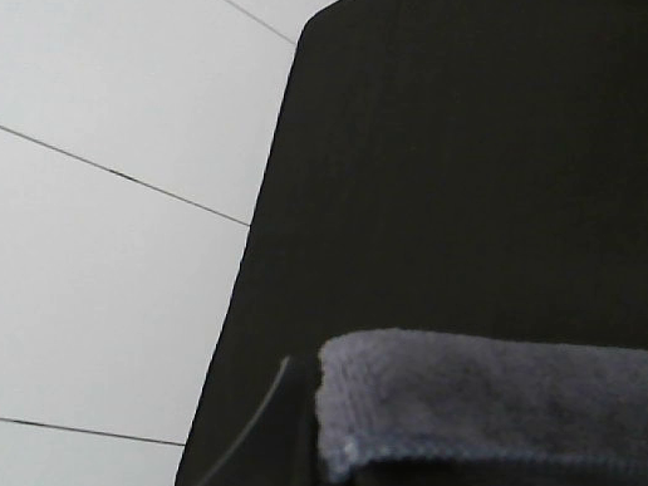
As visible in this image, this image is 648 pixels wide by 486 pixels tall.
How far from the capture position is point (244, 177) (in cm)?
116.9

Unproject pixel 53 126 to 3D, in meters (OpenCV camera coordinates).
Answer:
(-0.420, -0.181, 0.966)

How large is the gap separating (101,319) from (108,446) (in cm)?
20.0

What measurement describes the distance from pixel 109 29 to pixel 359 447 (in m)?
1.086

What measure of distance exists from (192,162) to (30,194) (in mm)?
275

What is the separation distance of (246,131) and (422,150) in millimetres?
449

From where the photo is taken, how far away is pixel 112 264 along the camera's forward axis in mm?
1010

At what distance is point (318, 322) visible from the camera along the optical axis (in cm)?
90.6

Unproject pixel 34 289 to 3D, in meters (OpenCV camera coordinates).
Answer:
(-0.435, 0.070, 0.939)

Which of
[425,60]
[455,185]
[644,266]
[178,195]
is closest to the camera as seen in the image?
[644,266]

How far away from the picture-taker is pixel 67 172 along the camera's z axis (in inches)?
38.38

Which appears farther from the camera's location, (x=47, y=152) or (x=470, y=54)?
(x=47, y=152)

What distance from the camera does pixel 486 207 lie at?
721 mm

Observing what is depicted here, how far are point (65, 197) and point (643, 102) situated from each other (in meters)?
0.805

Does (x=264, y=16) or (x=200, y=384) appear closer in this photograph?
(x=200, y=384)

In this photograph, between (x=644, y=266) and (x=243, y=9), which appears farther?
(x=243, y=9)

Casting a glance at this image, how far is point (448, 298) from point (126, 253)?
561 mm

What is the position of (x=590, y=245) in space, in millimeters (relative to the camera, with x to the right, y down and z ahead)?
(258, 2, 604)

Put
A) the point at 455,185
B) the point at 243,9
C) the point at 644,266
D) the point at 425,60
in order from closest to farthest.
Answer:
the point at 644,266, the point at 455,185, the point at 425,60, the point at 243,9

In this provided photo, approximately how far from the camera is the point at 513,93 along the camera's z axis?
0.745m

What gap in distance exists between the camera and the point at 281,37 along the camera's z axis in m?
1.253

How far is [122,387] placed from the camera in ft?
3.320

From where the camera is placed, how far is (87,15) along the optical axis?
1.013 meters
